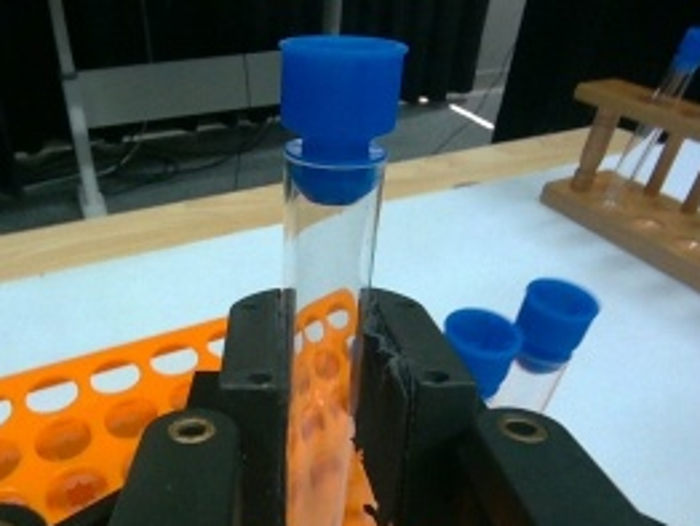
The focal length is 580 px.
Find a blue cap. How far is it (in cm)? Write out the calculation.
Position in the image: (484, 337)
Edges: (469, 311), (507, 373)
Size in pixels = sqrt((507 - 469)^2 + (373 - 311)^2) = 73 px
Actual size ≈ 1.6 cm
Depth = focal length * actual size / size in pixels = 580 * 1.6 / 73 = 12.7 cm
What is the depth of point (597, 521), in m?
0.056
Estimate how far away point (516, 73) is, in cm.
139.6
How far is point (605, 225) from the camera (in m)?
0.386
